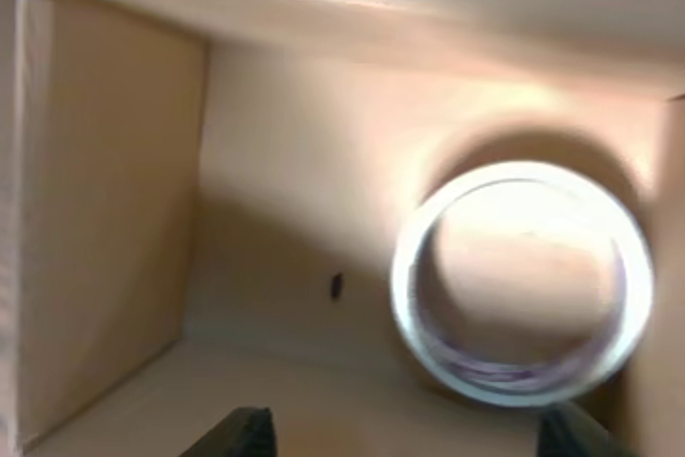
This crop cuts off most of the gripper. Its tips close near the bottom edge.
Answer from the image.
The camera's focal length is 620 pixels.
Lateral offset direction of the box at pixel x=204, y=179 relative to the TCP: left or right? left
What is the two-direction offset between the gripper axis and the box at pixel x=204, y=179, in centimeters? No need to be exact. left: 8 centimeters; down: 2 centimeters
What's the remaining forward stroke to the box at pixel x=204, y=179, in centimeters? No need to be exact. approximately 17 centimeters
